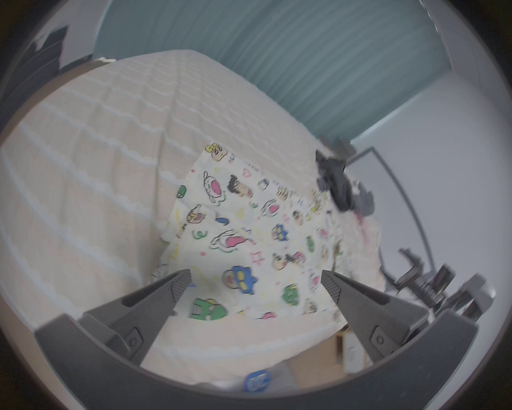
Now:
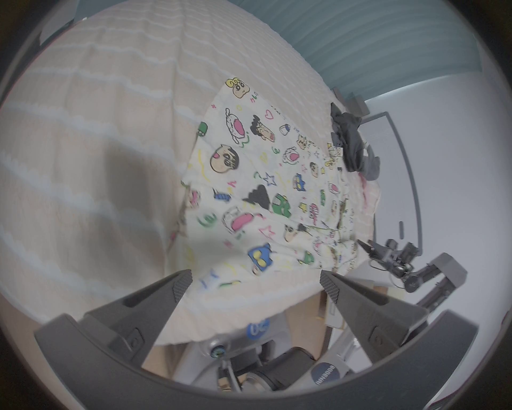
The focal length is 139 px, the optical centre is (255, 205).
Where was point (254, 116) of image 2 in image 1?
[232, 176]
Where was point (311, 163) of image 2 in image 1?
[294, 212]
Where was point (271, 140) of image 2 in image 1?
[249, 195]
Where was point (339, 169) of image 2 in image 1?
[328, 212]
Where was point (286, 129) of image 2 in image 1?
[264, 183]
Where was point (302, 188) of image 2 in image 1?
[284, 238]
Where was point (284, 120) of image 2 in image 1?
[262, 175]
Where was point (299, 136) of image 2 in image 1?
[278, 189]
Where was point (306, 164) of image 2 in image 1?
[288, 213]
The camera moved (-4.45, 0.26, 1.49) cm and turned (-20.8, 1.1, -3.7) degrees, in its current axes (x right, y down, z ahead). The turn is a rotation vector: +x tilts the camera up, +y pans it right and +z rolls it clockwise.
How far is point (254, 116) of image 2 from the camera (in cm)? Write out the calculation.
Match in image 1: (232, 176)
Lens distortion: too large to triangulate
Depth ≈ 23.0 cm
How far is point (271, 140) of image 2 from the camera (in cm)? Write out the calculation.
Match in image 1: (249, 195)
Lens distortion: small
With the camera's turn undone = (249, 195) rotated by (20.8, -1.1, 3.7) degrees = (248, 140)
Parallax in x = 248 - 271 = -23 px
Pixels from centre = 248 - 255 = -7 px
Depth = (focal length · move right - pixels from centre · move ahead) / parallax = (139 · (-4.45) - (-7) · 1.49) / (-23) = (-618.55 - (-10.43)) / (-23) = -608.12 / (-23) = 26.4 cm
